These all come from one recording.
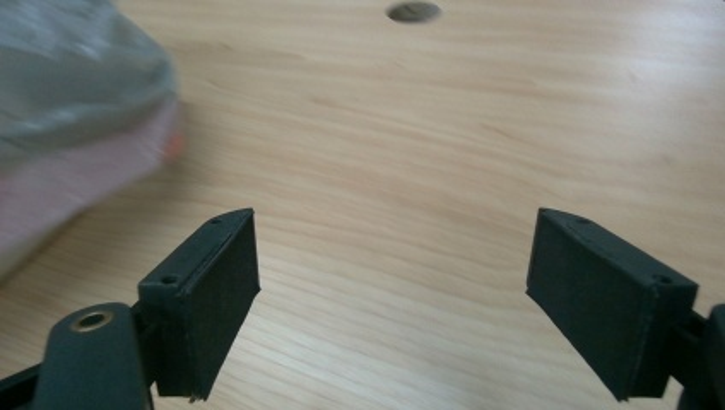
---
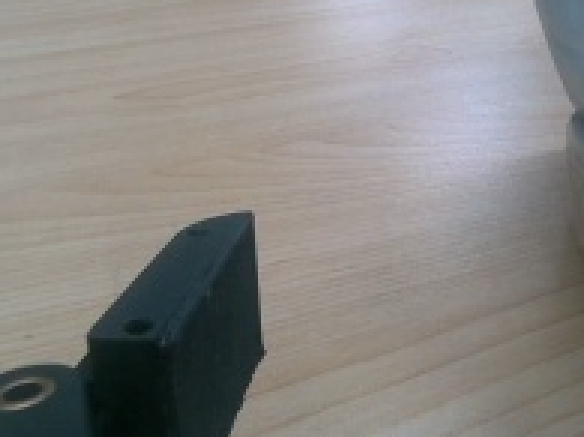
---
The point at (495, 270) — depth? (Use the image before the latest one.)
Relative to the camera, the point at (495, 270) sits at a depth of 166 mm.

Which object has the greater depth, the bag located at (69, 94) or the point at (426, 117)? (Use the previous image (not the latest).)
Seen from the camera, of the bag located at (69, 94) and the point at (426, 117) the further one is the point at (426, 117).

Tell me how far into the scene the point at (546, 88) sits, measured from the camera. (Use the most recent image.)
The point at (546, 88) sits 288 mm from the camera.

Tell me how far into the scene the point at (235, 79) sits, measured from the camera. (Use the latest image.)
Along the camera's viewing axis, the point at (235, 79) is 296 mm out.

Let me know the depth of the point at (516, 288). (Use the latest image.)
The camera sees the point at (516, 288) at a depth of 200 mm.

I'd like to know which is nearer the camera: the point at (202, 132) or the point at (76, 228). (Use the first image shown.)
Out of the point at (202, 132) and the point at (76, 228), closest to the camera is the point at (76, 228).

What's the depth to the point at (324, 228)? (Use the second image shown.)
The estimated depth of the point at (324, 228) from the camera is 223 mm.

